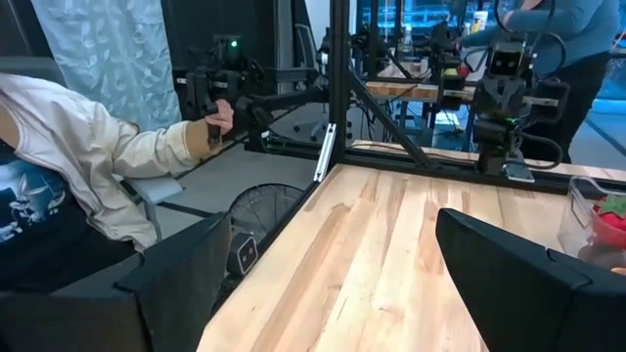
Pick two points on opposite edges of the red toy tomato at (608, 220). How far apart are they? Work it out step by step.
Physical span ≈ 6.5 cm
Edge pixels: (608, 196), (608, 244)
Span in the image = 244 - 196 = 48 px
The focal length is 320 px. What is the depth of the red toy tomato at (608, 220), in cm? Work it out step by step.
Distance = focal length × physical span / span in the image = 320 × 6.5 / 48 = 43.3 cm
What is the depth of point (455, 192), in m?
0.69
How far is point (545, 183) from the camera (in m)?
0.68
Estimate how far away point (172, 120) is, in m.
2.59
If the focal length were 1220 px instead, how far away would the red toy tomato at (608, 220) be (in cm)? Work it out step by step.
Distance = focal length × physical span / span in the image = 1220 × 6.5 / 48 = 165.2 cm
